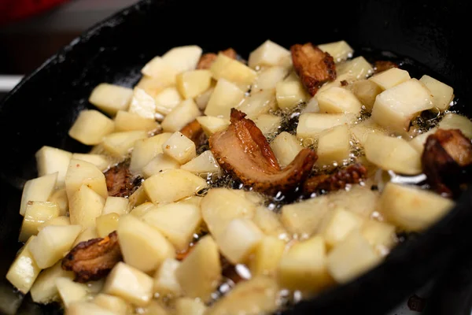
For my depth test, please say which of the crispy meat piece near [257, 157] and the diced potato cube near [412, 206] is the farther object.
The crispy meat piece.
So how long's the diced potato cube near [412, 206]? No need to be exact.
3 cm.
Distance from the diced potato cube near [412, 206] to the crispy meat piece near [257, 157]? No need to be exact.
9 cm.
